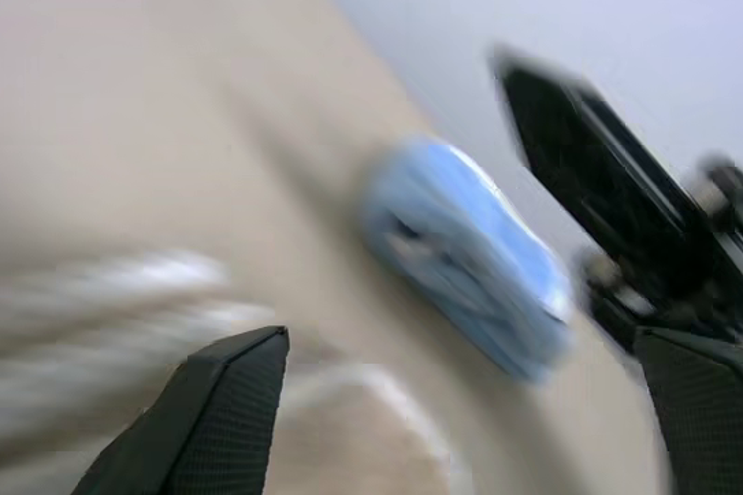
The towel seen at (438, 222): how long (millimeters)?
151 millimeters
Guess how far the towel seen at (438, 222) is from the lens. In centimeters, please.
28.7 centimeters
